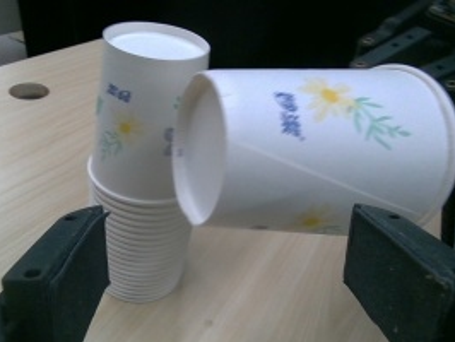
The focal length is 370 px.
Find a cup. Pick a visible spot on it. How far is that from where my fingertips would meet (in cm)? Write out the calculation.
Where the fingertips would meet: at (223, 230), depth ≈ 11.4 cm
Cup: at (325, 149), depth ≈ 11.9 cm
Ahead = object depth - fingertip depth = 11.9 - 11.4 = 0.5 cm
Right of the fingertips ≈ 3.4 cm
Down from the fingertips ≈ -2.5 cm
Total distance = √(ahead² + right² + down²) = √(0.5² + 3.4² + (-2.5)²) = 4.2 cm
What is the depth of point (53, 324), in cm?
6.8
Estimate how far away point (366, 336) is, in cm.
28.8
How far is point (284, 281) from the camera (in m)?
0.32
